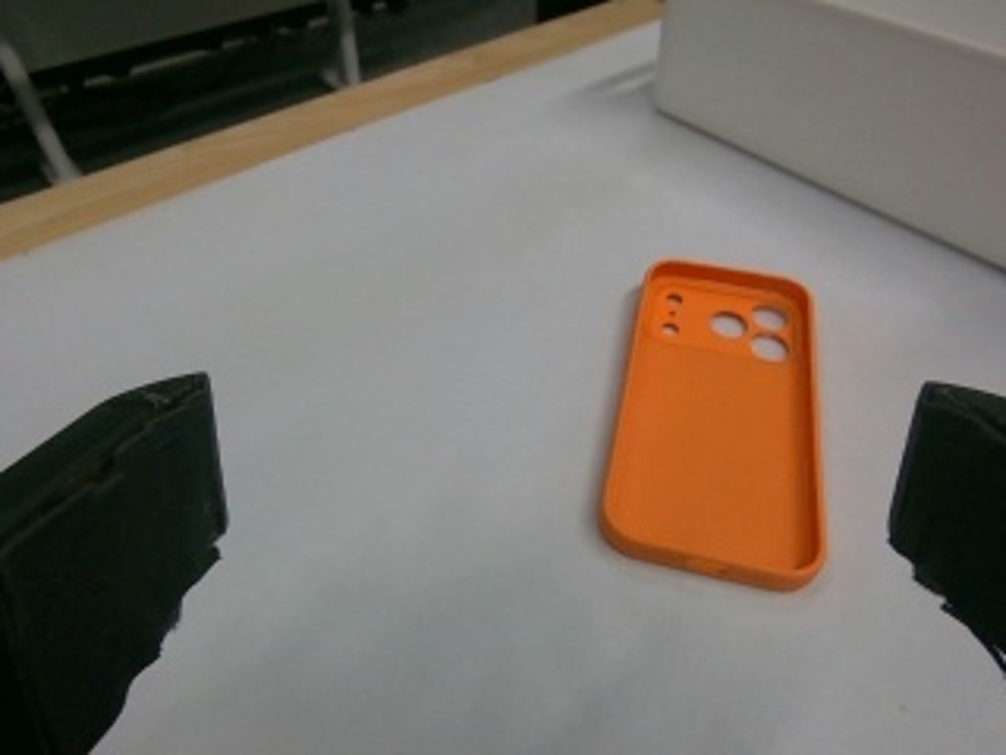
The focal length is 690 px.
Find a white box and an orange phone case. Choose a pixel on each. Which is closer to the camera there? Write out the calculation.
White box: pixel (963, 111), depth: about 31.4 cm
Orange phone case: pixel (712, 486), depth: about 25.1 cm
Depths: 25.1 < 31.4
Answer: orange phone case
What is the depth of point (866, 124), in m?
0.351
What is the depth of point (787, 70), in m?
0.368
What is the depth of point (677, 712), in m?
0.198
